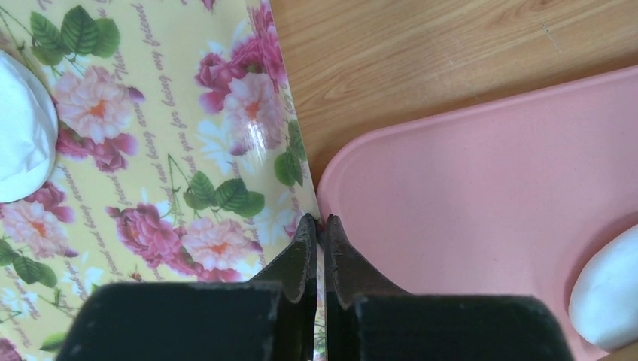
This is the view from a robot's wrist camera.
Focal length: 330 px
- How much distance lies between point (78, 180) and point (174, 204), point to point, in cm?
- roughly 4.5 cm
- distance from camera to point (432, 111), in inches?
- 5.6 in.
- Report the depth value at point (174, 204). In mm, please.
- Roughly 155 mm.
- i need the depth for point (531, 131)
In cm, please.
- 14.2 cm, roughly.
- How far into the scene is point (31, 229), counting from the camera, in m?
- Maybe 0.161 m.
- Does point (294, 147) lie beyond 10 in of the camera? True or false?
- False.
